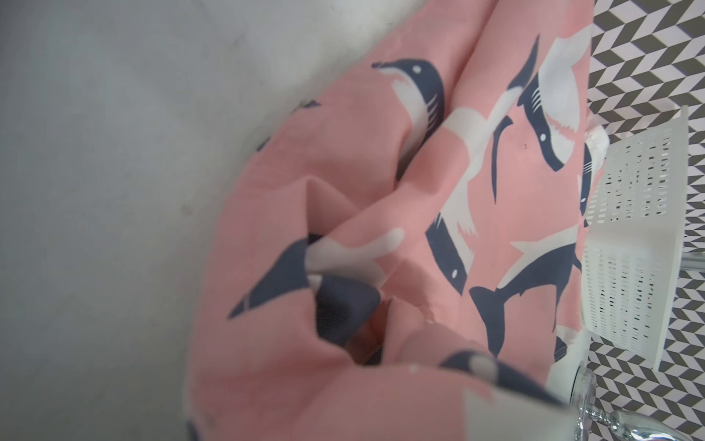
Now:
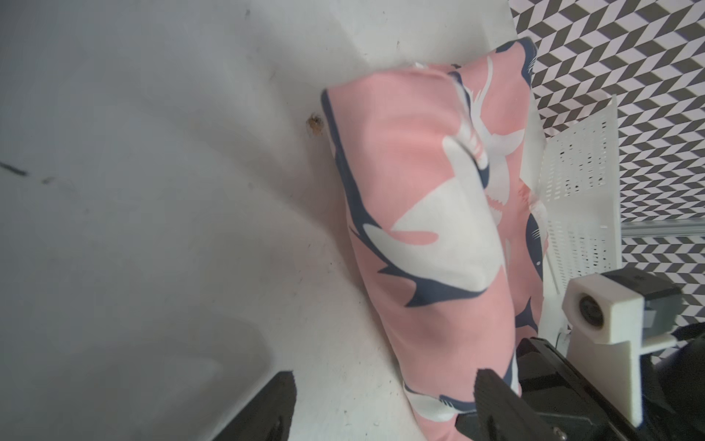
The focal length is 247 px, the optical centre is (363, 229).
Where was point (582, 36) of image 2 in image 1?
[655, 32]
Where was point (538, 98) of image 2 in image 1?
[589, 102]
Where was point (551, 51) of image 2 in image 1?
[613, 47]
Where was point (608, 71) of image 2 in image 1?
[681, 76]
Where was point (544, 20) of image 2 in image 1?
[611, 9]
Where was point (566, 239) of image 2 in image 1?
[605, 269]
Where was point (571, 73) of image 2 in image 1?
[633, 76]
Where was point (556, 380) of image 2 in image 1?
out of view
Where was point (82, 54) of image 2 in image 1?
out of view
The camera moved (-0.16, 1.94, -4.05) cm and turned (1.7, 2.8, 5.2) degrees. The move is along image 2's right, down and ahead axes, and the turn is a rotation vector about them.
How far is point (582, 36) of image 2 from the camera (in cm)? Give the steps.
Match in image 1: (655, 32)
Lens distortion: small, but non-square pixels can throw off triangulation
Depth by eye ≈ 37.5 cm
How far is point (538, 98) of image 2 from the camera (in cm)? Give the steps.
Match in image 1: (589, 102)
Lens distortion: small, but non-square pixels can throw off triangulation
Depth by eye ≈ 46.7 cm
